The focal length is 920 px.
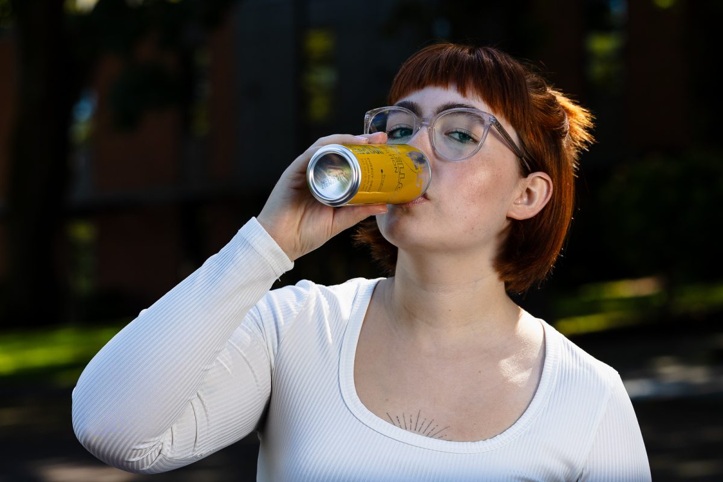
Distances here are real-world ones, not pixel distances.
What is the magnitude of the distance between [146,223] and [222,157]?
3001mm

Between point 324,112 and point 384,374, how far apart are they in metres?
18.3

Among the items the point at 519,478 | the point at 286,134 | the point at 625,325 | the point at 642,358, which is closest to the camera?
the point at 519,478

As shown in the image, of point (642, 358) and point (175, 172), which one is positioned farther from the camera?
point (175, 172)

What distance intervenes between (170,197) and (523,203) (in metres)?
19.7

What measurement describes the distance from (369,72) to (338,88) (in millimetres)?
861

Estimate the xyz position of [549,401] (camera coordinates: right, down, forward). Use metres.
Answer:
(0.46, 0.40, 2.29)

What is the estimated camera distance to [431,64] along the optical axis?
94.6 inches

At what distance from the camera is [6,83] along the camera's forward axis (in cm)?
2316

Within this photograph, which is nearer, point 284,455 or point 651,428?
point 284,455

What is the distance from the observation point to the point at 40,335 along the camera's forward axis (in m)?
16.2

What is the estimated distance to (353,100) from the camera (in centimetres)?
1991

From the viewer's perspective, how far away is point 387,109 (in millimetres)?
2439

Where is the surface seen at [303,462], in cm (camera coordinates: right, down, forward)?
(-14, 52, 219)

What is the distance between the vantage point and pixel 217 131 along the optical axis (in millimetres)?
21250

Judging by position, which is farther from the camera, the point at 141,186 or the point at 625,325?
the point at 141,186

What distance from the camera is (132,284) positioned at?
22.7 m

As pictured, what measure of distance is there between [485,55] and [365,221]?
805 mm

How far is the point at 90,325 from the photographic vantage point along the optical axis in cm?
2036

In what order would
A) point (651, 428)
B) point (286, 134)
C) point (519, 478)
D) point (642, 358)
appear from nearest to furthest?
point (519, 478), point (651, 428), point (642, 358), point (286, 134)

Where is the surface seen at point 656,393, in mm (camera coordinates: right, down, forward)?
(2958, 1526, 9266)

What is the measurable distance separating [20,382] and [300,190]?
34.9ft

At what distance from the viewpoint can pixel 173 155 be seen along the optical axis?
21.8 m
